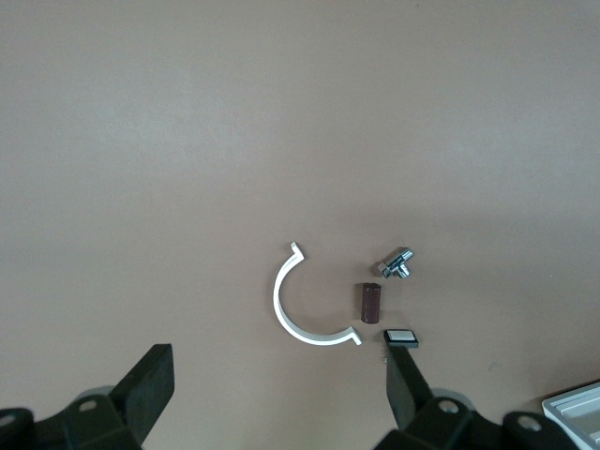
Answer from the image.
Prompt: Which direction, left or right, would the metal fitting travel in this view if relocated to the gripper's other side?
Response: Left.

Prompt: Suppose two copies of the metal fitting slid sideways at the same speed in opposite directions. Which way, right or left, is the one that exits the photo first going?
Response: Right.

